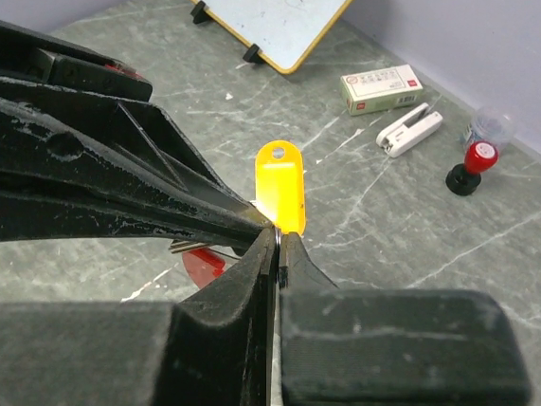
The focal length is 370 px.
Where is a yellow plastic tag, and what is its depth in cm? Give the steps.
Location: (279, 165)
Edge pixels: (256, 189), (304, 187)
Size in the image = √((304 - 256)² + (189 - 187)²) = 48 px
Real size ≈ 2.1 cm
Distance = focal length · real size / size in the image = 370 · 2.1 / 48 = 16.2 cm
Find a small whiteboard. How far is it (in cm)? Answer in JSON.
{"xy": [277, 9], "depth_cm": 59.2}
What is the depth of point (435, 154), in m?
0.54
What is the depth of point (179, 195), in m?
0.13
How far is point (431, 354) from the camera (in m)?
0.03
